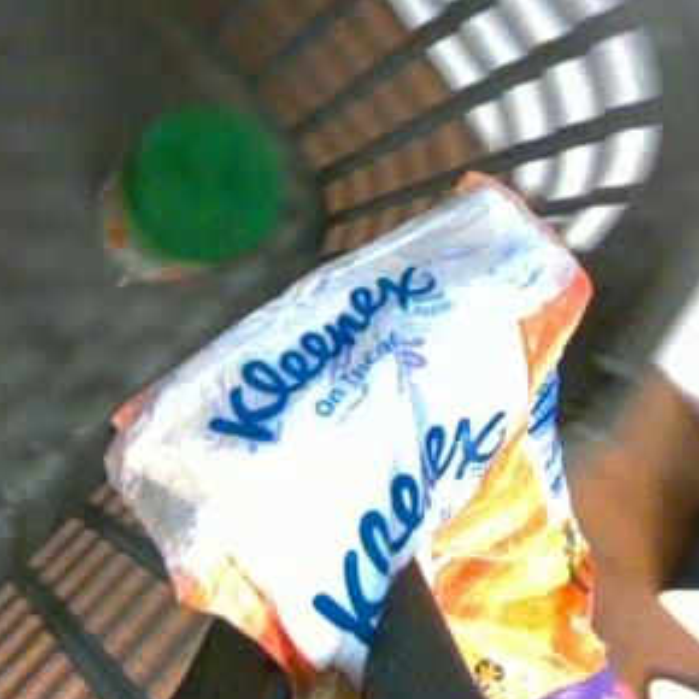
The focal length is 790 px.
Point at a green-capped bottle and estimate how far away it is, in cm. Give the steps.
Position in the image: (206, 181)
Edge pixels: (169, 112), (216, 266)
Size in pixels = sqrt((216 - 169)**2 + (266 - 112)**2) = 161 px
True size ~ 6.4 cm
Depth = focal length * true size / size in pixels = 790 * 6.4 / 161 = 31.4 cm
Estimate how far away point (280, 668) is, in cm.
6.5
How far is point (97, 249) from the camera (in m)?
0.372
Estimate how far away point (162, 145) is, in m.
0.307
